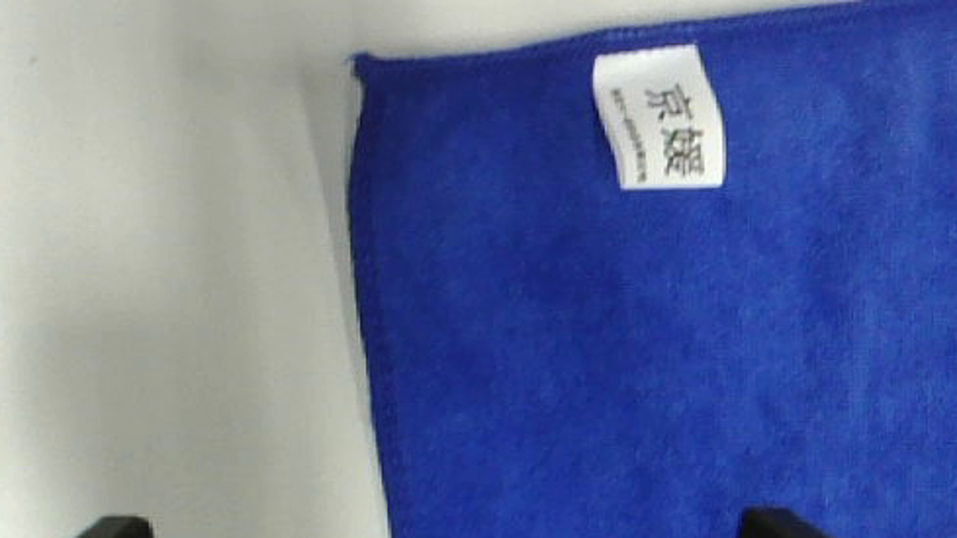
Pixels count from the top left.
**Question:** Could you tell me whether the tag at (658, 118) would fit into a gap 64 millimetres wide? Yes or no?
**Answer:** yes

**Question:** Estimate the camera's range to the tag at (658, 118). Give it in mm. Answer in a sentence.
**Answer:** It's roughly 213 millimetres from the lens.

